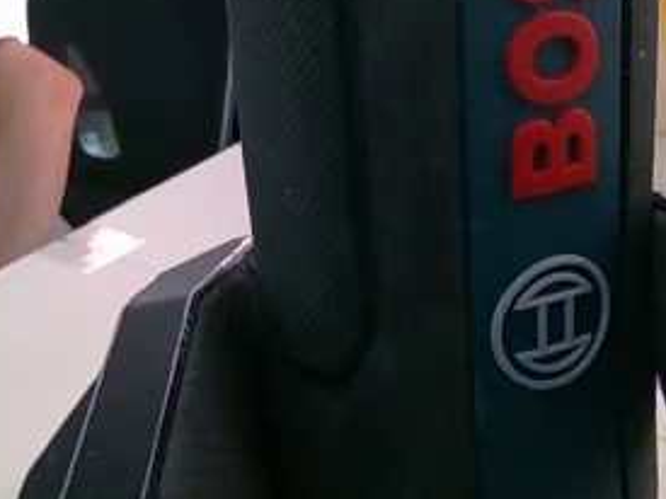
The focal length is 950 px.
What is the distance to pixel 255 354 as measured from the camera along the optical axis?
0.087 metres

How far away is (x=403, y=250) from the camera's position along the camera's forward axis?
7.2cm

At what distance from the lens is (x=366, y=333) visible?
75 millimetres

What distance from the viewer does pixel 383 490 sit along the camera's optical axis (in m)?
0.081

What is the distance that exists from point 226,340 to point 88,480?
0.019m

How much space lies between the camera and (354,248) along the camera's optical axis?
73mm

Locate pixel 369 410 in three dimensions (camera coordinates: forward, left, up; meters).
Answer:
(0.078, -0.003, -0.013)

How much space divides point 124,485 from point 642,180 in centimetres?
4.6

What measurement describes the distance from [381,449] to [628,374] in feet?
0.073

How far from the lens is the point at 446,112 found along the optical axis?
0.068 metres

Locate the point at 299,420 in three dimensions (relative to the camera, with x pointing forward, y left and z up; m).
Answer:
(0.083, 0.003, -0.015)

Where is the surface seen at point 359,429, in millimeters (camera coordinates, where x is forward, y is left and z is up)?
(79, -2, -15)

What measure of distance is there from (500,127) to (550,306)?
0.052 ft

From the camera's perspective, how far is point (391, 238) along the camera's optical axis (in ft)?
0.236

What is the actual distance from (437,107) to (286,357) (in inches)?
1.04

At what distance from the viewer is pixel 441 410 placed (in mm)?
77

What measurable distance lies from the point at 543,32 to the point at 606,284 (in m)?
0.022

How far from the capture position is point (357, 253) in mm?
73
